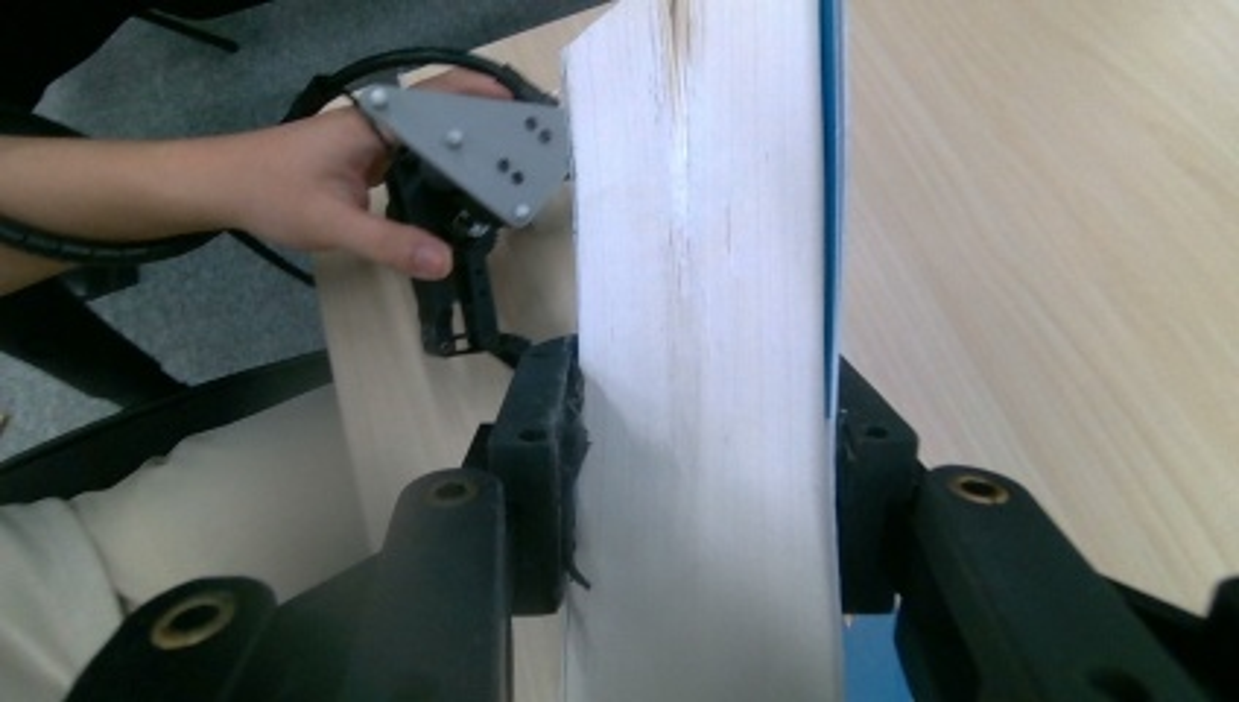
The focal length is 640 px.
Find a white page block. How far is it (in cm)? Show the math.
Pixel: (702, 220)
Opposite edges: (580, 351), (822, 351)
Size in pixels = 822 - 580 = 242 px
Real size ~ 3.3 cm
Distance from the camera = focal length * real size / size in pixels = 640 * 3.3 / 242 = 8.7 cm
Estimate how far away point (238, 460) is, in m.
0.404
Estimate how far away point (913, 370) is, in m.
0.325
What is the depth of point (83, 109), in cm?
135.3
